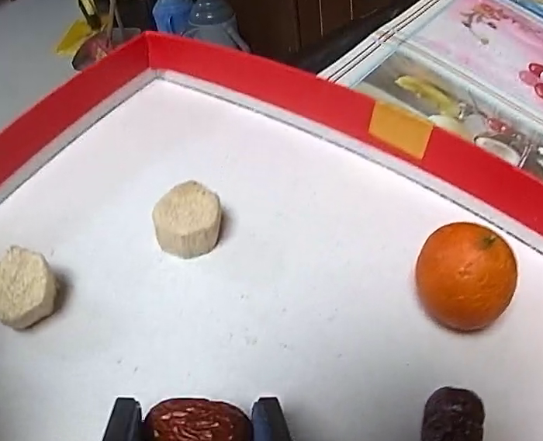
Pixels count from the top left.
Prompt: How far away does the patterned cloth at pixel column 517, row 39 sit from the point where this was shot? Reply in plain English.
Response: 294 mm or so.

Prompt: Pick the farther one: the orange at pixel column 467, row 276 or the red date at pixel column 195, row 431. Reply in plain English.
Response: the orange

Prompt: Estimate the true distance between the red date at pixel column 195, row 431 and the orange at pixel column 467, row 276. Reply in plain English.
Response: My estimate is 86 mm.

Prompt: How much distance separates the camera from the dark date at pixel column 453, row 433? Reply in plain English.
Response: It's 111 mm away.

Prompt: I need the actual distance from the surface at column 488, row 405 to the patterned cloth at pixel column 517, row 39, not the on-screen one. Reply in plain English.
Response: approx 272 mm

